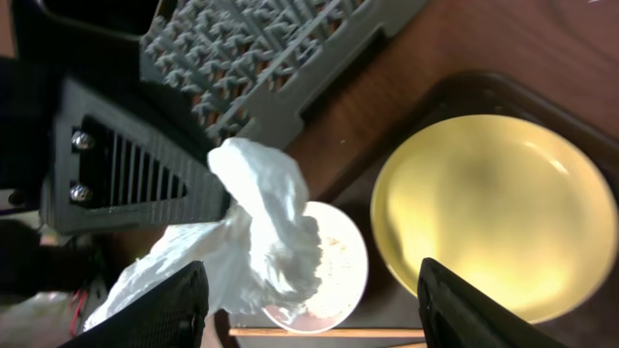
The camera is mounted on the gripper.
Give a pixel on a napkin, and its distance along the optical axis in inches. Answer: (261, 222), 4 inches
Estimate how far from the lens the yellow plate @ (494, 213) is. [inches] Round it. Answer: ~11 inches
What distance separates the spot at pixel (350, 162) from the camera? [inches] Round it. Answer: ~14 inches
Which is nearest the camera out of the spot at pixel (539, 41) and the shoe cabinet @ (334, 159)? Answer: no shoe cabinet visible
